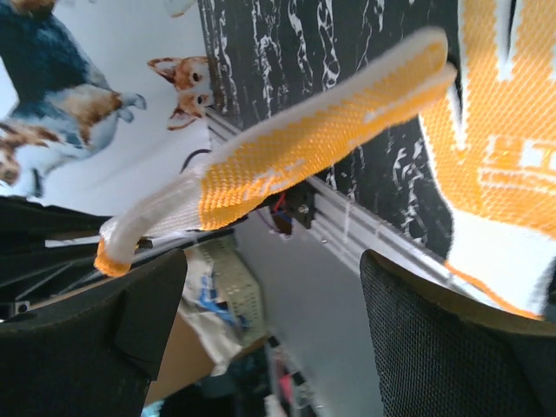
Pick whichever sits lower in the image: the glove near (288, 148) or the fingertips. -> The fingertips
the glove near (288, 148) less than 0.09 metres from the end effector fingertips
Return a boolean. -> True
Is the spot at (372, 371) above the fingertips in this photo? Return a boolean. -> False
